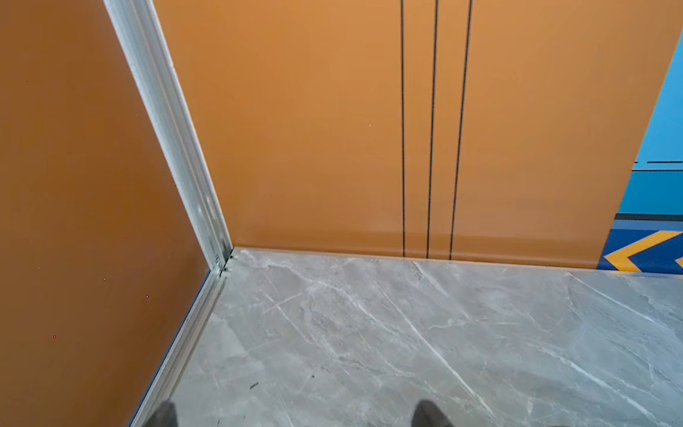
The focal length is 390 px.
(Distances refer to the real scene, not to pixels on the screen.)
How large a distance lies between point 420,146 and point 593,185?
227 mm

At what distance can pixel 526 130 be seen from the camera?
52.8 cm

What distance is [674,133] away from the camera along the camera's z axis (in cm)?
50.6

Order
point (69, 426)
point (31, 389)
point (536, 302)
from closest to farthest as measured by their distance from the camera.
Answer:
point (31, 389), point (69, 426), point (536, 302)

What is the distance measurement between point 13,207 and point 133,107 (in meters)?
0.21

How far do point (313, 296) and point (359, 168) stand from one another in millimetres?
196

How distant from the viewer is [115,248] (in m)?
0.49

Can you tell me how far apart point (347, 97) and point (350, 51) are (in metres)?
0.06

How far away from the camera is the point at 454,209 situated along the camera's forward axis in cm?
61.7

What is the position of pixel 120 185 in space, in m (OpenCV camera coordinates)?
(-0.298, -0.035, 0.496)

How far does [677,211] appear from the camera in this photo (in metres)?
0.56

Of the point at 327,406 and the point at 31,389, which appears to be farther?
the point at 327,406

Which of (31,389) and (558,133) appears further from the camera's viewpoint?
(558,133)

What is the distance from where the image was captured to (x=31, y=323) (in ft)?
1.24

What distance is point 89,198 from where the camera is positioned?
44.5cm

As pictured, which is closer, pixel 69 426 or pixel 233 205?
pixel 69 426

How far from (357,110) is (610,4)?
0.29 meters

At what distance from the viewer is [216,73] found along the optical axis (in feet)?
1.77

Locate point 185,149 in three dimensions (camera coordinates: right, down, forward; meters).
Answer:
(-0.252, -0.096, 0.601)

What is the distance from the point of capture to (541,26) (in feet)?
1.49

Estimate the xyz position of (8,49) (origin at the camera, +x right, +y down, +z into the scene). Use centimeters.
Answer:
(-32.5, -15.0, 34.3)

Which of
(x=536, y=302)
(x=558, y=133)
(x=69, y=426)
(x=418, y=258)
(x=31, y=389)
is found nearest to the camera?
(x=31, y=389)
